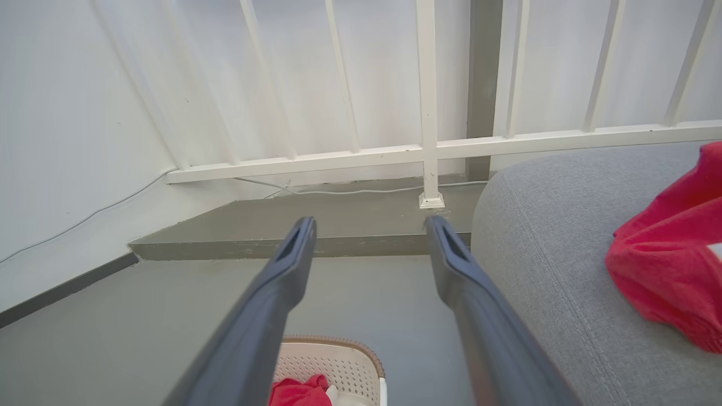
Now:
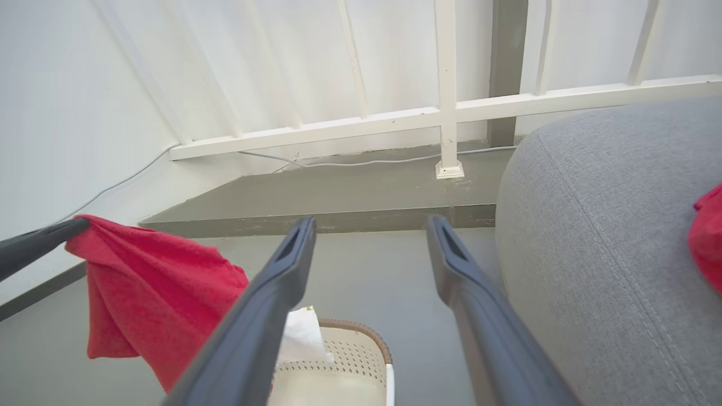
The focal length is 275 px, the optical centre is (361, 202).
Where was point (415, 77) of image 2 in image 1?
[401, 117]
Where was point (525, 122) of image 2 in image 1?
[498, 161]
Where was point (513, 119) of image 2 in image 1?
[488, 158]
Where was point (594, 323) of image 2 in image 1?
[541, 327]
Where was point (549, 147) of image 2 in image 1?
[511, 185]
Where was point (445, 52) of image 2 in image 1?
[427, 99]
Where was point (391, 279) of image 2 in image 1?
[377, 302]
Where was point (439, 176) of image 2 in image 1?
[421, 206]
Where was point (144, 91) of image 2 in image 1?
[148, 118]
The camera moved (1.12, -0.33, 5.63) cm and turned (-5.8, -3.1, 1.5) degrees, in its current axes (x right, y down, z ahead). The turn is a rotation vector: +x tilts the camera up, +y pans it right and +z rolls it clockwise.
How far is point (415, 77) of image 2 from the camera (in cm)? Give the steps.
In image 1: (401, 117)
Lens distortion: small
Without the rotation = (401, 117) rotated by (5.8, 3.1, -1.5) degrees = (415, 83)
Disparity in y = 83 - 77 = 6 px, too small to triangulate
Estimated depth ≈ 85.1 cm
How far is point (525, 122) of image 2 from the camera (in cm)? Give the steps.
In image 1: (498, 161)
Lens distortion: small
Without the rotation = (498, 161) rotated by (5.8, 3.1, -1.5) degrees = (519, 126)
Disparity in x = 519 - 525 = -6 px, too small to triangulate
Estimated depth ≈ 82.6 cm
